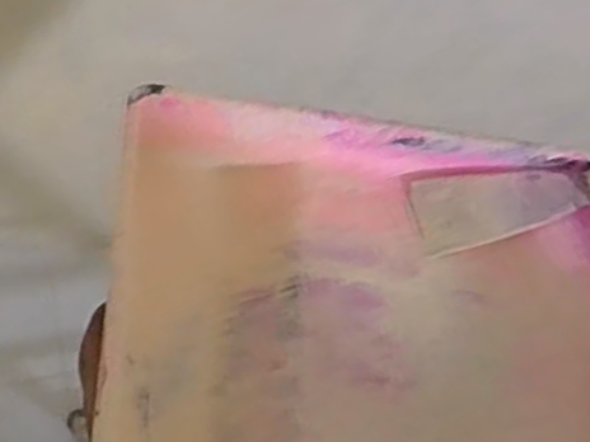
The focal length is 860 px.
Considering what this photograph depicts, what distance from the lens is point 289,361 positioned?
52.0 cm

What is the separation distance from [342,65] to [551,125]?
0.353m

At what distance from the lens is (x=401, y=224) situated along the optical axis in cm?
56.7

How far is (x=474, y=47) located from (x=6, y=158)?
103.8 centimetres

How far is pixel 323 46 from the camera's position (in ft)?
3.756

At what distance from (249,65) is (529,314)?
0.652m

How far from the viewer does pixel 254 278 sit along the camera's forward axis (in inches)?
21.29

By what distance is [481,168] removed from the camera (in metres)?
0.576

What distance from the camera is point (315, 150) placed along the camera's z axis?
561 millimetres

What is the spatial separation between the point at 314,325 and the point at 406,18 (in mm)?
723

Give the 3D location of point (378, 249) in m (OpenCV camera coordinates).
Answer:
(0.050, 0.016, 0.558)

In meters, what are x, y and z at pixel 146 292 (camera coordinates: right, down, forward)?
(-0.091, 0.044, 0.529)

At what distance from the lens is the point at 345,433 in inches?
19.93

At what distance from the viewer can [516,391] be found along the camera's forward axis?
1.800 feet

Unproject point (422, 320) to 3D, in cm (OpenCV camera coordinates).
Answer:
(7.5, 5.8, 54.8)

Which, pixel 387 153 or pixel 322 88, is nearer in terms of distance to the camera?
pixel 387 153

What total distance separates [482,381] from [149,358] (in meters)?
0.197

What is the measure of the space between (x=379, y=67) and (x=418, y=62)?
2.45 inches

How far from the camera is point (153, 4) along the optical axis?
1022 millimetres

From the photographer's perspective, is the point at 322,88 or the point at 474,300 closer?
the point at 474,300

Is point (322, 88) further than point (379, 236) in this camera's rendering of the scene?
Yes
